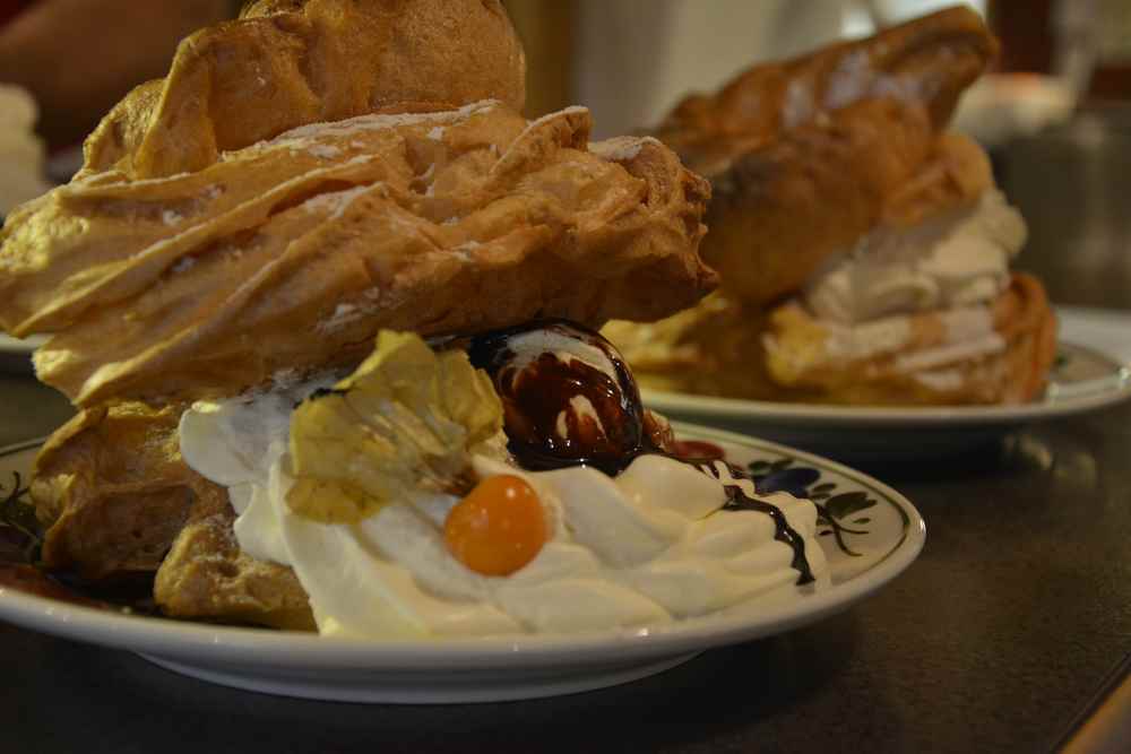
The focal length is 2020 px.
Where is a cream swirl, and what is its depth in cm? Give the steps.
Pixel: (560, 589)
Edges: (184, 458), (827, 575)
Apparent size = sqrt((827 - 184)^2 + (575 - 458)^2) = 654 px
Real size ≈ 11.3 cm
Depth = focal length * real size / apparent size = 2020 * 11.3 / 654 = 34.9 cm
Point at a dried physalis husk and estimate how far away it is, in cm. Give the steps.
Pixel: (389, 430)
Edges: (287, 495), (484, 373)
Apparent size = sqrt((484 - 287)^2 + (495 - 373)^2) = 232 px
Real size ≈ 3.9 cm
Depth = focal length * real size / apparent size = 2020 * 3.9 / 232 = 34.0 cm
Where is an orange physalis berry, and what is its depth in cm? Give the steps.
Pixel: (497, 526)
Edges: (458, 560), (536, 493)
Apparent size = sqrt((536 - 458)^2 + (560 - 493)^2) = 103 px
Real size ≈ 1.7 cm
Depth = focal length * real size / apparent size = 2020 * 1.7 / 103 = 33.3 cm
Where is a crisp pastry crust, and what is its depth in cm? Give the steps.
Pixel: (835, 378)
Edges: (621, 351), (1052, 354)
Apparent size = sqrt((1052 - 621)^2 + (354 - 351)^2) = 431 px
Real size ≈ 12.9 cm
Depth = focal length * real size / apparent size = 2020 * 12.9 / 431 = 60.5 cm
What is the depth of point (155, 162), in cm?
35.7
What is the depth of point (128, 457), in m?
0.395
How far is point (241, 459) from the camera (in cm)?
36.6
